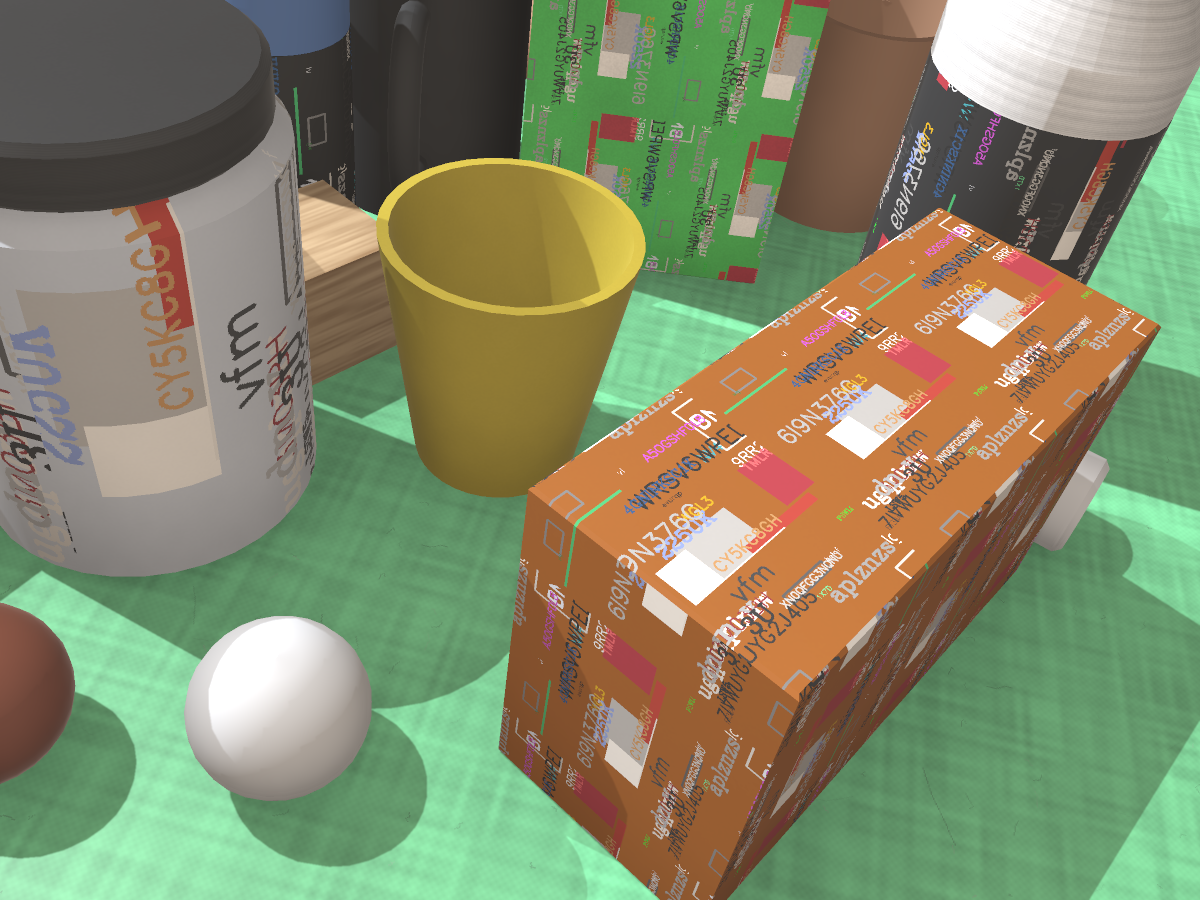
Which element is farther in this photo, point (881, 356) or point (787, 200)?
point (787, 200)

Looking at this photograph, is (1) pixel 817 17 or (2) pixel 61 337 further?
(1) pixel 817 17

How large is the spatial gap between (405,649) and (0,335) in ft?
0.389

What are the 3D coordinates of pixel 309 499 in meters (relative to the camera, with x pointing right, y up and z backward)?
(-0.082, -0.014, -0.325)

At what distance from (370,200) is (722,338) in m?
0.138

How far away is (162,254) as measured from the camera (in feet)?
0.758

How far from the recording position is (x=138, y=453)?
263mm

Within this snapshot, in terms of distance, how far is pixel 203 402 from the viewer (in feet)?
0.860

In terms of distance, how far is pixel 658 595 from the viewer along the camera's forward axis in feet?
0.653

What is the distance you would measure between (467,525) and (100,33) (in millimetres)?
152

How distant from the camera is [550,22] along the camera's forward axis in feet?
1.166

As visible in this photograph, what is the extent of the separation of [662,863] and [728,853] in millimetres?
26

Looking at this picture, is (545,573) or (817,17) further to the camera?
(817,17)

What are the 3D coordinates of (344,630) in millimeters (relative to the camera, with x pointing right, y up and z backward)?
(-65, -46, -295)

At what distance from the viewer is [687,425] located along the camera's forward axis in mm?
228

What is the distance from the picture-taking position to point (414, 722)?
279 mm

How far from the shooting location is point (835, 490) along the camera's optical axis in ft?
0.722
